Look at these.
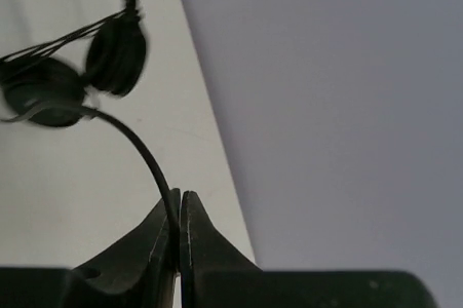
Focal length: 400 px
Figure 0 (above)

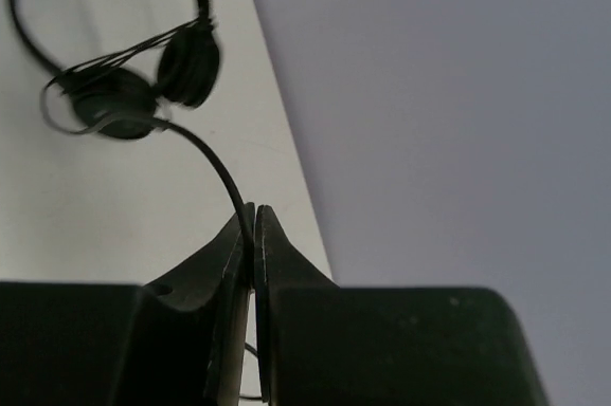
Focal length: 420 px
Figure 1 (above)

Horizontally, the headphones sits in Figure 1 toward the left.
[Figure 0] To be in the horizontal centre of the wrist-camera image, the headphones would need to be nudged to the right.
